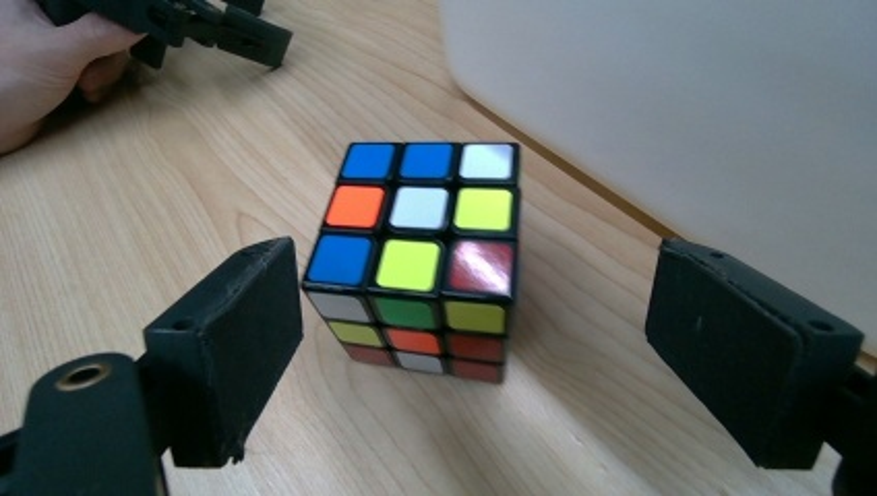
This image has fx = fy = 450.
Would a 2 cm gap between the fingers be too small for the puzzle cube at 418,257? Yes.
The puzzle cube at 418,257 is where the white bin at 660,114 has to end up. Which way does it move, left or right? left
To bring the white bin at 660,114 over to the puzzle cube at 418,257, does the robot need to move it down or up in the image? down
